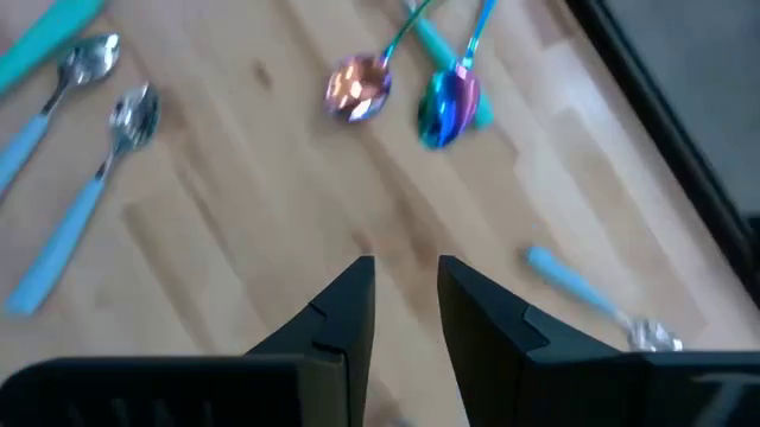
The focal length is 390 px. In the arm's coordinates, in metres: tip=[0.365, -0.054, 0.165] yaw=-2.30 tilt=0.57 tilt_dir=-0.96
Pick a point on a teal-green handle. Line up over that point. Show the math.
Teal-green handle: pixel (59, 30)
Where the gripper would land: (361, 283)
Error right in the image ≈ -0.202 m
Error up in the image ≈ 0.162 m
Image right, in the arm's axes = (cos(yaw), sin(yaw)) = (cos(-2.30), sin(-2.30)) = (-0.666, -0.746)
Image up, in the arm's axes = (-sin(yaw), cos(yaw)) = (0.746, -0.666)
Move = error right × image right + error up × image up = -0.202 × (-0.666, -0.746) + 0.162 × (0.746, -0.666) = (0.255, 0.043) m
Target = tip + move = (0.365, -0.054) + (0.255, 0.043) = (0.620, -0.011) m
Length of the move = √(0.255² + 0.043²) = 0.259 m
Lined up already (within 0.02 m)? 0.259 ≥ 0.02, so no
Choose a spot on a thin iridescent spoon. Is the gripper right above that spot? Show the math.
Thin iridescent spoon: pixel (358, 93)
Where the gripper would land: (361, 283)
Error right in the image ≈ -0.005 m
Error up in the image ≈ 0.136 m
Image right, in the arm's axes = (cos(yaw), sin(yaw)) = (cos(-2.30), sin(-2.30)) = (-0.666, -0.746)
Image up, in the arm's axes = (-sin(yaw), cos(yaw)) = (0.746, -0.666)
Move = error right × image right + error up × image up = -0.005 × (-0.666, -0.746) + 0.136 × (0.746, -0.666) = (0.105, -0.087) m
Target = tip + move = (0.365, -0.054) + (0.105, -0.087) = (0.470, -0.141) m
Length of the move = √(0.105² + (-0.087)²) = 0.136 m
Lined up (within 0.02 m)? 0.136 ≥ 0.02, so no
